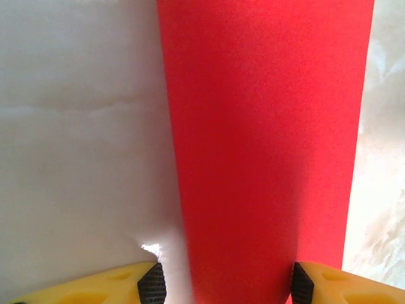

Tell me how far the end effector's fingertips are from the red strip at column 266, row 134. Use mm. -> Approximately 46 mm.
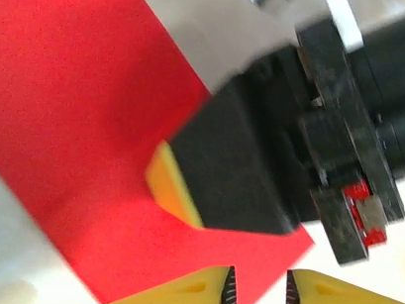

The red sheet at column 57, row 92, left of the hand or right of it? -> Left for the red sheet at column 57, row 92.
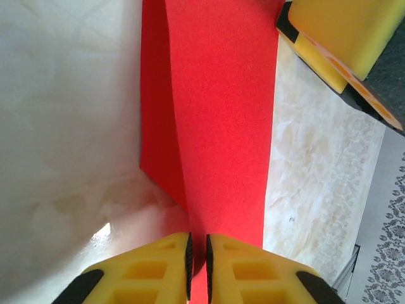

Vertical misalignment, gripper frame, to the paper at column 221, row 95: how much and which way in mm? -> You need 43 mm up.
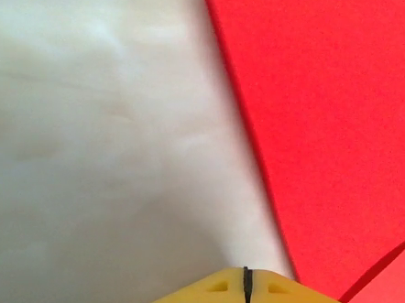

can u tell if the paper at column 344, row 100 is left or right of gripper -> Right, that's it.
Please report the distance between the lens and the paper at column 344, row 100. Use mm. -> Close to 120 mm.
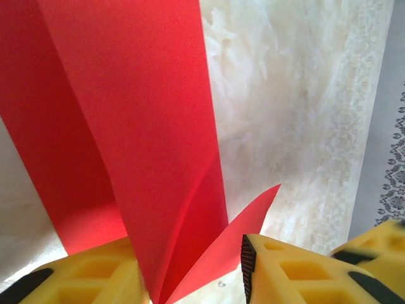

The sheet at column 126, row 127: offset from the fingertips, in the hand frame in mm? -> Move 32 mm to the left, 35 mm up and 33 mm forward.
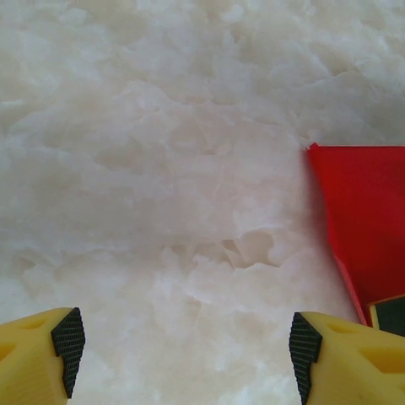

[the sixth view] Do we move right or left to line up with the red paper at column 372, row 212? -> right
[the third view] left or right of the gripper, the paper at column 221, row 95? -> For the paper at column 221, row 95, it's right.
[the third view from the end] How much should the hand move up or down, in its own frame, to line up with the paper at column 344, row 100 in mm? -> Nudge it 37 mm up.
